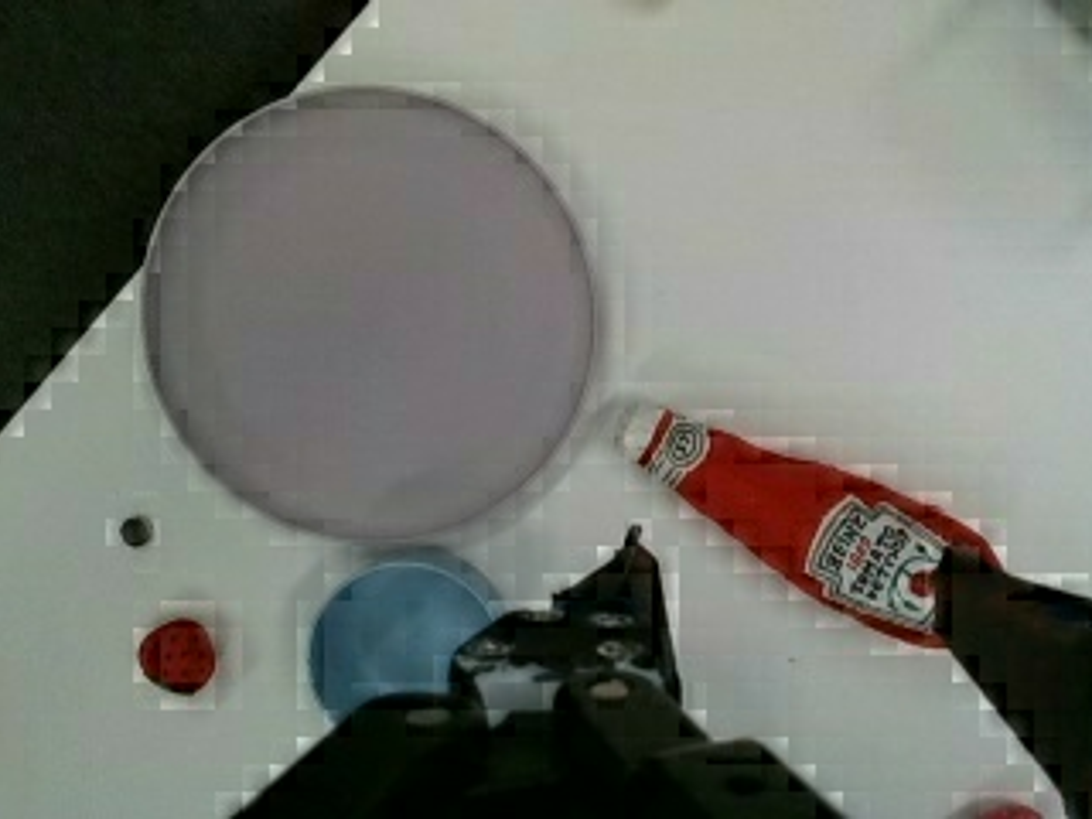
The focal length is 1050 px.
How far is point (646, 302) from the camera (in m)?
0.612
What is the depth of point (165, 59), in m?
1.264
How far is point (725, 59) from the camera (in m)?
0.620
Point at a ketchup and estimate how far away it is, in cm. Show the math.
Position in the image: (858, 540)
Edge pixels: (772, 568), (824, 465)
Size in the image = √((824 − 772)² + (568 − 465)²) = 115 px
True size ≈ 6.4 cm
Distance from the camera = focal length × true size ÷ size in the image = 1050 × 6.4 ÷ 115 = 58.4 cm
